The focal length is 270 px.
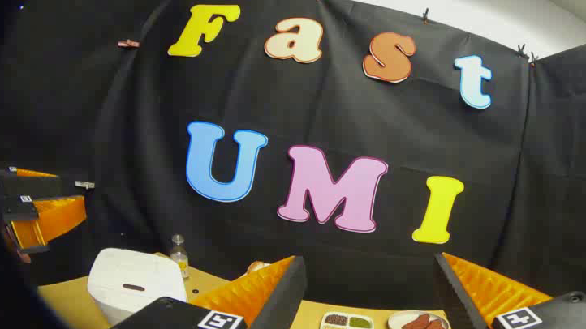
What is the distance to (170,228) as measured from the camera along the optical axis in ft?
3.25

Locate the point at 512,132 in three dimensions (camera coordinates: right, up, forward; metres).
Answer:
(0.954, 0.145, 0.843)

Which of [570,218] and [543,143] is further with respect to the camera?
[543,143]

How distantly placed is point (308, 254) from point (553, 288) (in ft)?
3.13

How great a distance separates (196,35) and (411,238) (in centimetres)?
129.3

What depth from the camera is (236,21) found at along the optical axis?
979 millimetres

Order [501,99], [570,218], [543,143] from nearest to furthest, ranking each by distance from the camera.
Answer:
[570,218]
[543,143]
[501,99]

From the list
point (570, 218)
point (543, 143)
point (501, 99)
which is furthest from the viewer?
point (501, 99)

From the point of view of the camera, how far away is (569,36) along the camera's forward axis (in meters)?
0.89

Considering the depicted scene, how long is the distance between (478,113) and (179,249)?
1321 mm

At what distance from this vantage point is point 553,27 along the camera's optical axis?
92.6 centimetres

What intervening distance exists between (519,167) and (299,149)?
3.151 feet

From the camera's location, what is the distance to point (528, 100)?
0.83m

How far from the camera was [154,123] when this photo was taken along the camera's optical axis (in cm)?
96.0

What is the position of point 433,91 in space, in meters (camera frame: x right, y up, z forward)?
(0.559, 0.335, 0.905)

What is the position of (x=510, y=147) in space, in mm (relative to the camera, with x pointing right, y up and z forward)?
(932, 67, 841)

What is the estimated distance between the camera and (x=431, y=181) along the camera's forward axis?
34.70 inches

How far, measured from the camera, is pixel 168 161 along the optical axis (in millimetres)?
988

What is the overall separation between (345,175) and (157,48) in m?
1.01

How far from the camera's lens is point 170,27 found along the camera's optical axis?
92.8 centimetres

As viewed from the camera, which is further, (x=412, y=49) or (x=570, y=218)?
(x=412, y=49)

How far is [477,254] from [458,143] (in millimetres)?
555
